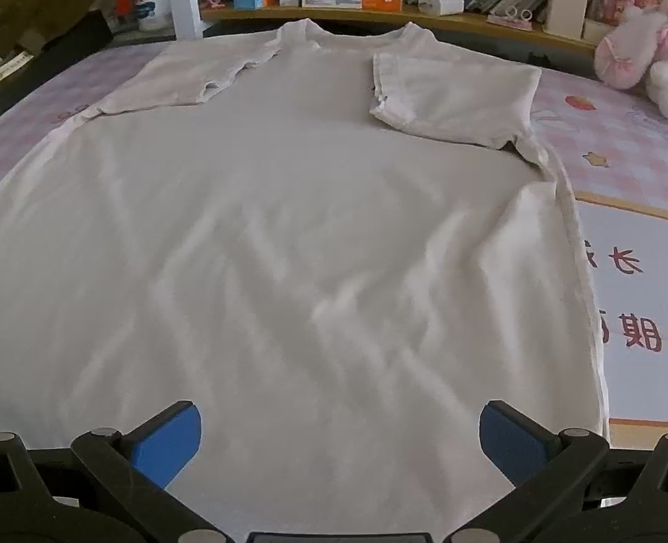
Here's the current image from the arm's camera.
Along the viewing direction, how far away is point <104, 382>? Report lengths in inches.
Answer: 8.4 inches.
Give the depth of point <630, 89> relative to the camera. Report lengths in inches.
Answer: 19.8 inches.
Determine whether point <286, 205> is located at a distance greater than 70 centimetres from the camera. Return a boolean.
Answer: False
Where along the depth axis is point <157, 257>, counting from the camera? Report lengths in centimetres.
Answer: 27.8 centimetres.
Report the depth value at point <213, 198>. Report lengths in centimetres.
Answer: 32.0 centimetres.
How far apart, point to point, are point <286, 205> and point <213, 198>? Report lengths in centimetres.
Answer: 5.5 centimetres.
